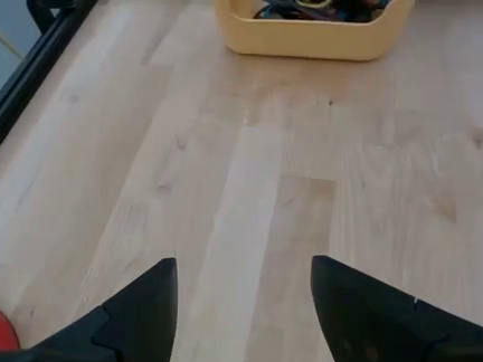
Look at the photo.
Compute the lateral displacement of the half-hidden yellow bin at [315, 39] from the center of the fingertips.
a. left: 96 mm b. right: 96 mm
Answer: b
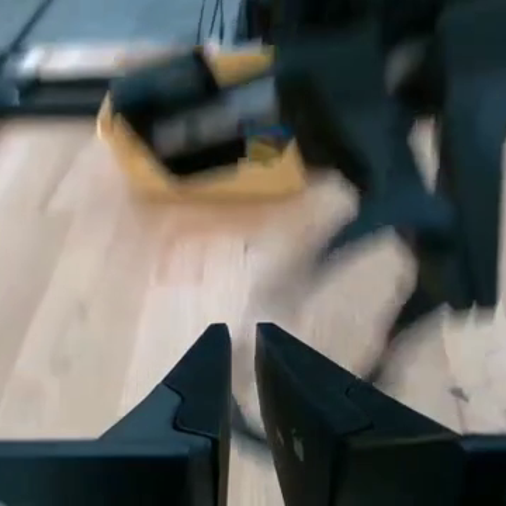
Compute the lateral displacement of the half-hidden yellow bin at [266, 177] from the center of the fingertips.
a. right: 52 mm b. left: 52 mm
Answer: a
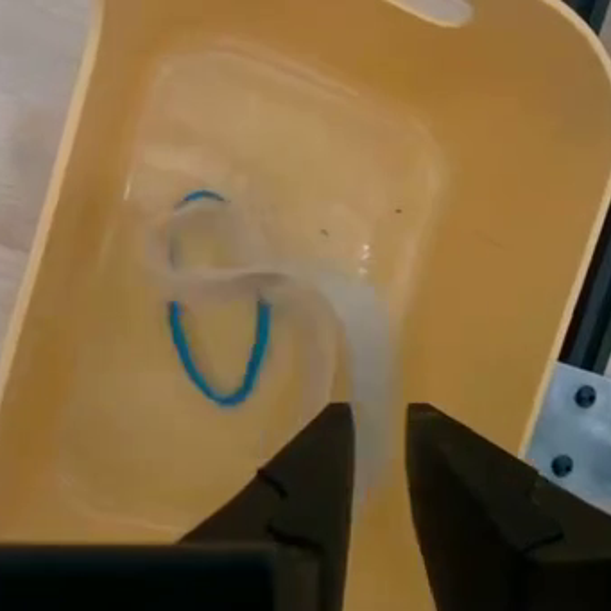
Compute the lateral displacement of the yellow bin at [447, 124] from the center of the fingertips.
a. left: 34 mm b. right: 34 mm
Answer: b
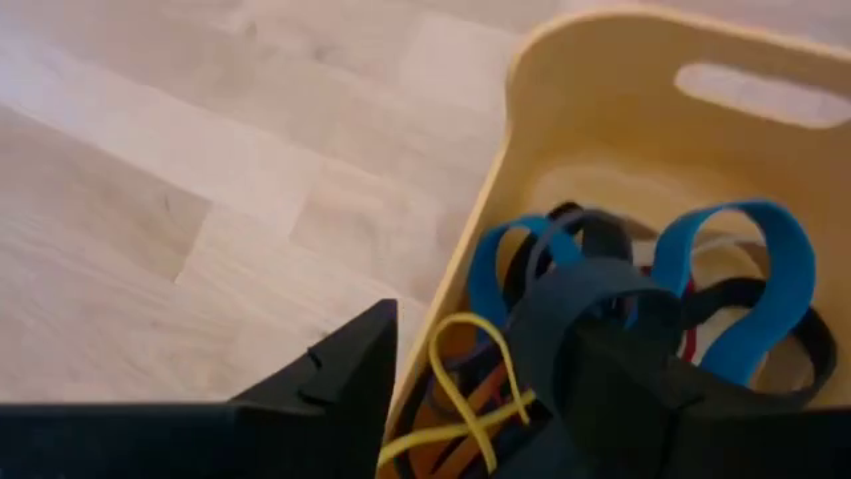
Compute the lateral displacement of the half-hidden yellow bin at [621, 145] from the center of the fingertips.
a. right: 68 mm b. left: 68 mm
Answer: a
